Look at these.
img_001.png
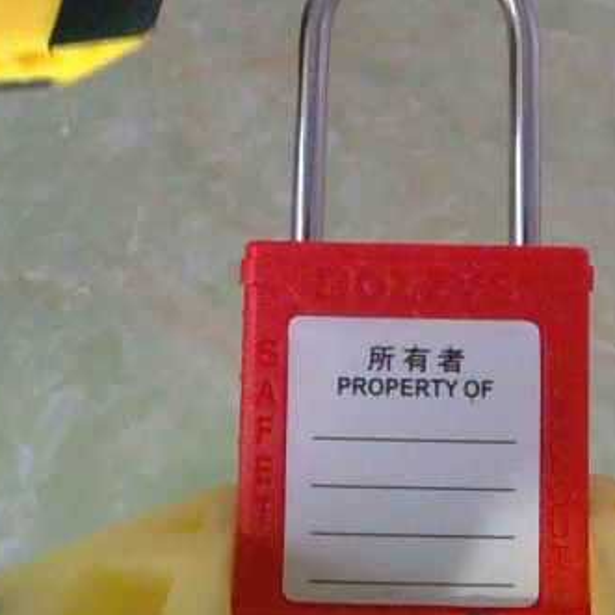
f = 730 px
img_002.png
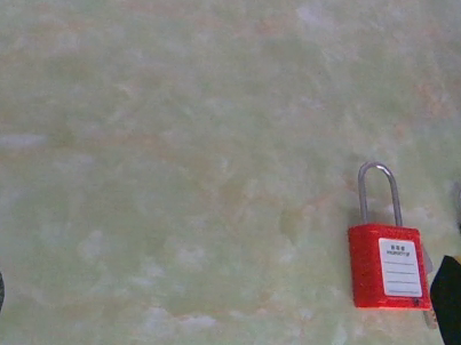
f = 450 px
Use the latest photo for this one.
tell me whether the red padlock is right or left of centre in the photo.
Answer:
Right
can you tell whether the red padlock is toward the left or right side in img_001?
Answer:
Right
